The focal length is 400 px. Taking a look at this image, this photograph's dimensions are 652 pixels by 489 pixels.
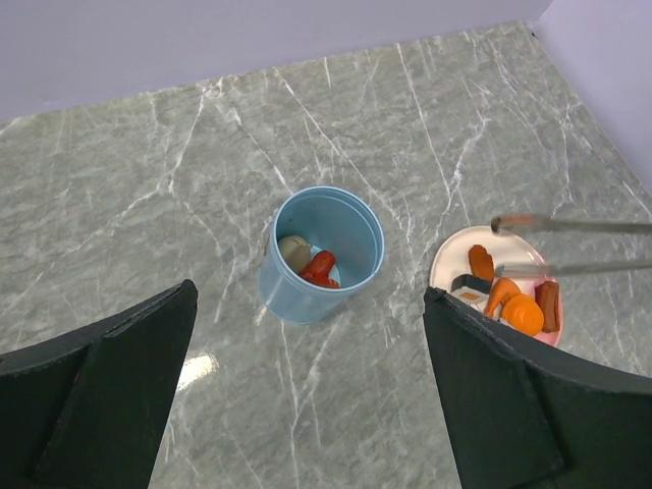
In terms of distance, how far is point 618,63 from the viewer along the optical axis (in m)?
0.748

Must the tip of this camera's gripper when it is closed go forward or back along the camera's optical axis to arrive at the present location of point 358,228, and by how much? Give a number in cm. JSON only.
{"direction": "forward", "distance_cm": 25.5}

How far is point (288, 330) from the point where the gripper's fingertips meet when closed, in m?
0.345

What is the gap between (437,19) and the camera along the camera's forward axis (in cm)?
71.0

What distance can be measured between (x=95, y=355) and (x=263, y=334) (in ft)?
1.302

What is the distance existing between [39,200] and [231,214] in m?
0.223

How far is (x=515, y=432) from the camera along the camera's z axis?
0.255 feet

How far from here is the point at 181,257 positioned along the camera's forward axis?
1.584 ft

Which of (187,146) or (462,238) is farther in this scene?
(462,238)

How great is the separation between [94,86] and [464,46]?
634mm

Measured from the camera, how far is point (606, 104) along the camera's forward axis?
0.788 meters

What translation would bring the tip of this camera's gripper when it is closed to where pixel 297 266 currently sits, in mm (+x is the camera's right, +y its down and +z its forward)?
(-25, 4, 310)

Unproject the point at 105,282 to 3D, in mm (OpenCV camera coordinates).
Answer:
(-250, 41, 451)

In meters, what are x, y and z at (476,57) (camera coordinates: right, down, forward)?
(0.286, -0.358, 0.746)

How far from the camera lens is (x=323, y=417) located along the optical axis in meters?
0.456

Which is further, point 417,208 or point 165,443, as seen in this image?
point 417,208

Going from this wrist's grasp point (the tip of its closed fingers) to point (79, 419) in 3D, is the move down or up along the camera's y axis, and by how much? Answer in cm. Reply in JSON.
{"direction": "down", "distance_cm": 1.7}

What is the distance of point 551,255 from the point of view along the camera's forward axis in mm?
621

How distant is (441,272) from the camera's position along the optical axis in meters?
0.552

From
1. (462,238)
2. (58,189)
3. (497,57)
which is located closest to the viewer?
(58,189)

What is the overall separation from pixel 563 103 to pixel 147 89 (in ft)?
2.432

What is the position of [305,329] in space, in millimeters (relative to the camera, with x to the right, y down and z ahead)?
(-24, 101, 488)

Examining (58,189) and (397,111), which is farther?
(397,111)

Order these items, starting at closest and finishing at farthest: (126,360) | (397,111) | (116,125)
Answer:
(126,360)
(116,125)
(397,111)

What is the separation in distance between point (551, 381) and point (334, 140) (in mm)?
564

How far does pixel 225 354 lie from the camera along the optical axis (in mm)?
456

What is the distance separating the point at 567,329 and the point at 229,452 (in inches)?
19.44
